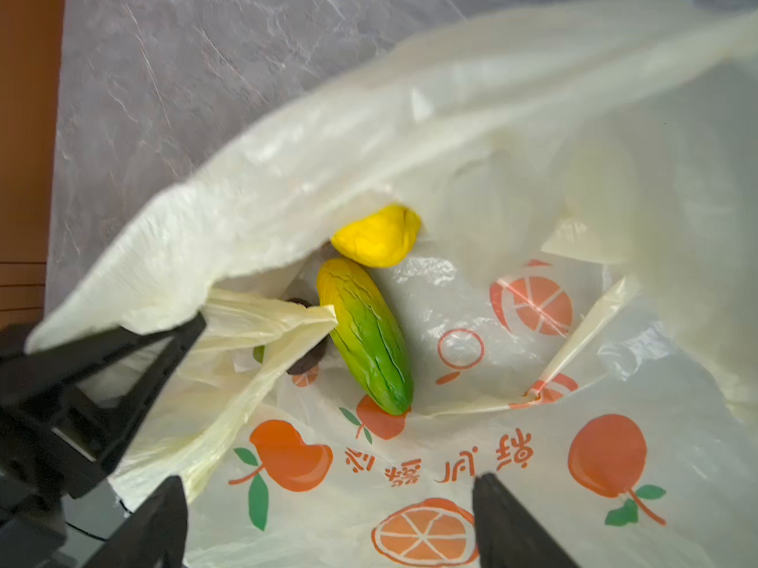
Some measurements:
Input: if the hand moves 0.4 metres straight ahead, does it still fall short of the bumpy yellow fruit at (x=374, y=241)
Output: Nope
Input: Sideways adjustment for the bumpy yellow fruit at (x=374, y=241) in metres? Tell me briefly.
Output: 0.034 metres to the right, more or less.
